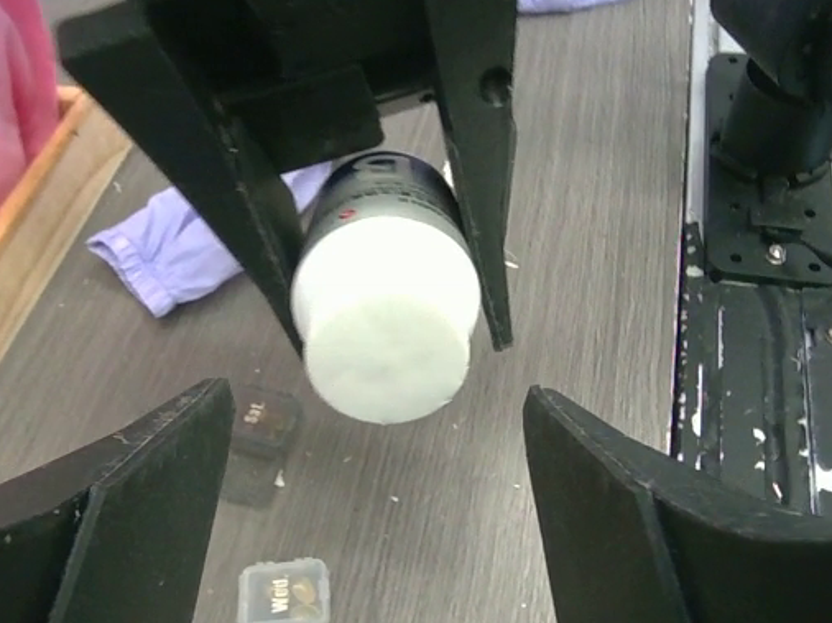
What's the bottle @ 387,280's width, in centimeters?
4.7 centimeters

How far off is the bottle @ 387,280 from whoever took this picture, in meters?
0.144 meters

